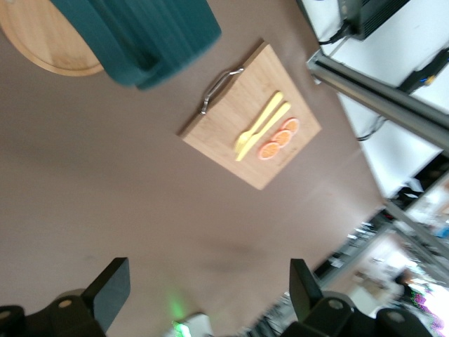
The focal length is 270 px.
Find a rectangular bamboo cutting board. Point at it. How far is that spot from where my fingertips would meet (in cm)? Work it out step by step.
Where the fingertips would meet: at (209, 274), depth ≈ 16.4 cm
Rectangular bamboo cutting board: at (214, 131), depth ≈ 55.7 cm
Forward = object depth - fingertip depth = 55.7 - 16.4 = 39.3 cm
Right of the fingertips ≈ -1.5 cm
Down from the fingertips ≈ -14.4 cm
Distance = √(forward² + right² + down²) = √(39.3² + (-1.5)² + (-14.4)²) = 41.9 cm
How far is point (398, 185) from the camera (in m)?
1.466
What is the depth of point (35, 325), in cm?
10.0
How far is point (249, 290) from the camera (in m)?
1.293
